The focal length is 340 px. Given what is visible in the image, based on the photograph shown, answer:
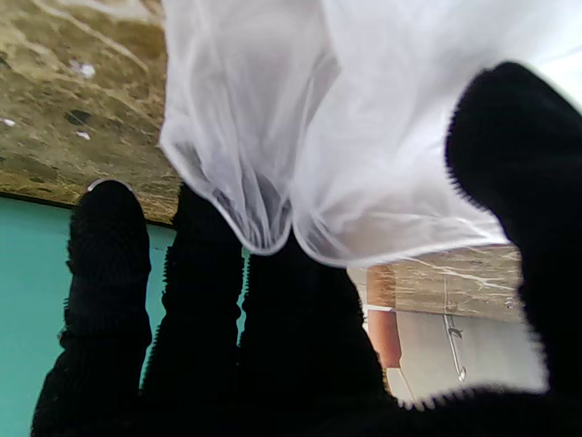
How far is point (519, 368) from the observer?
0.809 m

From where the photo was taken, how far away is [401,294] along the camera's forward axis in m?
0.444

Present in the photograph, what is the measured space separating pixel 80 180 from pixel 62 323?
7.1cm

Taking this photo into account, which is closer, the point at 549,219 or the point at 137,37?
the point at 549,219

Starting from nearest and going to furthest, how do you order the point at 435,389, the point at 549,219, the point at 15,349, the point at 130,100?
1. the point at 549,219
2. the point at 130,100
3. the point at 15,349
4. the point at 435,389

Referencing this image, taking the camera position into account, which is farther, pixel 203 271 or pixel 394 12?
pixel 203 271

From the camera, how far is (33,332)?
0.152m

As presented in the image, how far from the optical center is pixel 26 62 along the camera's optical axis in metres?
0.085

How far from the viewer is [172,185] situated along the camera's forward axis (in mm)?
156

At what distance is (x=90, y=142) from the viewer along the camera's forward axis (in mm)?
122

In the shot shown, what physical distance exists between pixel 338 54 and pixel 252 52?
18 mm

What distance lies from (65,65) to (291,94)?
2.44 inches

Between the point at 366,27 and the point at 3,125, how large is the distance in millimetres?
125

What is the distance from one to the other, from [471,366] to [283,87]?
840 millimetres

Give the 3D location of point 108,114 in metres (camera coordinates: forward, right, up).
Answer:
(0.106, -0.059, 0.034)

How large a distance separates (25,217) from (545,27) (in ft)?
0.697

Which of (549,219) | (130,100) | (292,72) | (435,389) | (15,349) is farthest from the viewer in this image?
(435,389)

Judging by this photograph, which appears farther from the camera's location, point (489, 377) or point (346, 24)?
point (489, 377)

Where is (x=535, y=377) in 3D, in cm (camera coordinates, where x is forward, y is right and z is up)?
(82.1, 55.8, -36.5)

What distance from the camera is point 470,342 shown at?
76.8 centimetres

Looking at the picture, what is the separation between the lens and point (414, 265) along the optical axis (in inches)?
11.51

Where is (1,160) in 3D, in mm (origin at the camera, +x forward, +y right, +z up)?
(136, -124, 25)

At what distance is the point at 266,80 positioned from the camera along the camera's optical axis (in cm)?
7.7
